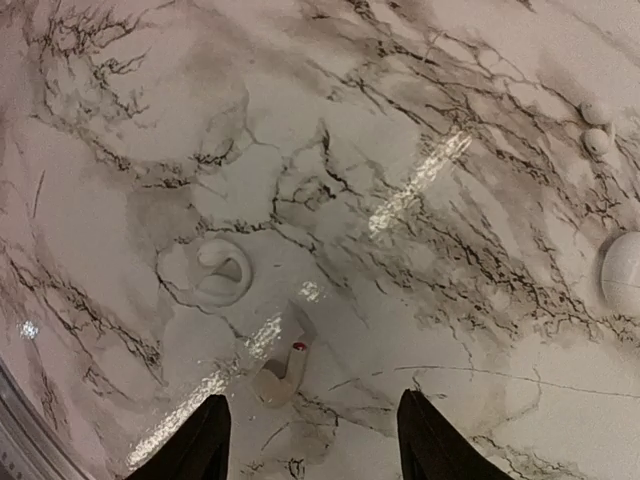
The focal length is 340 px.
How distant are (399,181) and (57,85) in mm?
204

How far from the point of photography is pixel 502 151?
13.2 cm

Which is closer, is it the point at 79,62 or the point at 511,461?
the point at 511,461

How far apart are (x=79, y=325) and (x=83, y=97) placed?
0.414 feet

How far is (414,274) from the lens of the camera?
0.448 feet

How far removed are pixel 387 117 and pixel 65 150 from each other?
170 millimetres

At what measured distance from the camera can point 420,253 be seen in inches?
5.36

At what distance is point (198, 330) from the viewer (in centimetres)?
14.7

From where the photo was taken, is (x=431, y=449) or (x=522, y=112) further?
(x=522, y=112)

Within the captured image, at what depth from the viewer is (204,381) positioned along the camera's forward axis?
0.147m

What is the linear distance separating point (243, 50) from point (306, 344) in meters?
0.136

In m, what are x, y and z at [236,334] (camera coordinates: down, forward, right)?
(0.042, 0.145, -0.033)

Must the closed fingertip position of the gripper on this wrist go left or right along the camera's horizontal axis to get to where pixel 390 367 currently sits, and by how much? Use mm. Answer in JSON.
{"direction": "right", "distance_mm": 33}

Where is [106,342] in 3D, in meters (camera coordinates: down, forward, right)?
(0.055, 0.153, -0.107)

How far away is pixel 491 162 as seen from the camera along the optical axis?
5.21 inches

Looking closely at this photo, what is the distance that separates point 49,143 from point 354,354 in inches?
7.92

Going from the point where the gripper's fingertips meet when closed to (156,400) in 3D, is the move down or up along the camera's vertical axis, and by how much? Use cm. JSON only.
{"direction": "down", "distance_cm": 3.1}

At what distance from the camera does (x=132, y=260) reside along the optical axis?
0.492 feet

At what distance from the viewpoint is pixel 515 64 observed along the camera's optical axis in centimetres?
13.0

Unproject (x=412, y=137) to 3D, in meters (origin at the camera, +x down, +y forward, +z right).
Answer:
(-0.042, 0.136, 0.042)

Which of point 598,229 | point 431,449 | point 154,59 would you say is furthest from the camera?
point 154,59

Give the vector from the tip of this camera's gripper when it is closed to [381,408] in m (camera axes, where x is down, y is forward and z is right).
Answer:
(0.024, 0.045, 0.030)

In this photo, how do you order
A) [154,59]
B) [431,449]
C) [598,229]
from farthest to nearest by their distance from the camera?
1. [154,59]
2. [598,229]
3. [431,449]

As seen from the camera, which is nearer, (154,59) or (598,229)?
(598,229)

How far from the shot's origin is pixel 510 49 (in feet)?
0.426

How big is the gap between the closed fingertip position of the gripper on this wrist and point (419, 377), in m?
0.063

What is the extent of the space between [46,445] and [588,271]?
349 mm
